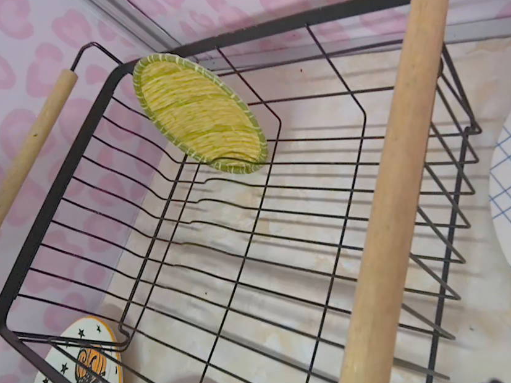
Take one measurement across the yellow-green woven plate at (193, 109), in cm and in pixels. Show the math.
True size ≈ 17.3 cm
Edges: (139, 59), (258, 167)
Size in pixels = √((258 - 139)² + (167 - 59)²) = 161 px
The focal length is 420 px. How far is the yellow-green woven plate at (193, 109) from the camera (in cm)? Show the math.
Depth = focal length · true size / size in pixels = 420 · 17.3 / 161 = 45.1 cm
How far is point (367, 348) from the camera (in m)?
0.156
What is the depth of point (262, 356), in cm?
41.8
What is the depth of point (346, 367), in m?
0.156
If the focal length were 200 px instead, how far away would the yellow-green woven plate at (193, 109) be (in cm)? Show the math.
Depth = focal length · true size / size in pixels = 200 · 17.3 / 161 = 21.5 cm
